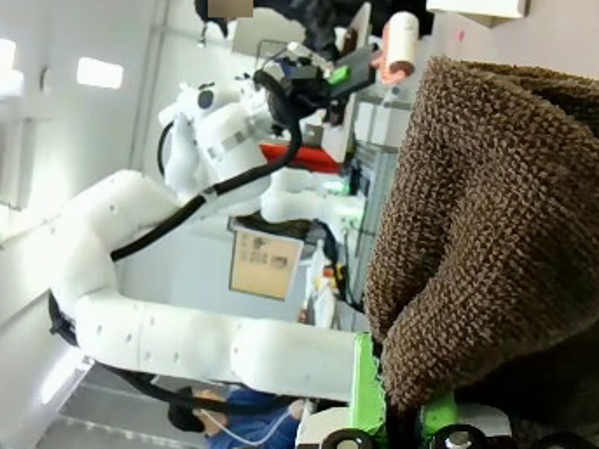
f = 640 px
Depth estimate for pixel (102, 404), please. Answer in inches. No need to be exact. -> Approximately 184 in.
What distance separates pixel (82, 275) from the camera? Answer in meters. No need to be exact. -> Approximately 0.89 m.
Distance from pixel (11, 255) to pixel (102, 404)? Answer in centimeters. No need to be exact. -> Approximately 174 cm.
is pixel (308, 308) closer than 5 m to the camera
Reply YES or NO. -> YES.
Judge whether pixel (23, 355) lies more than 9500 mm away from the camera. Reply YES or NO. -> NO.
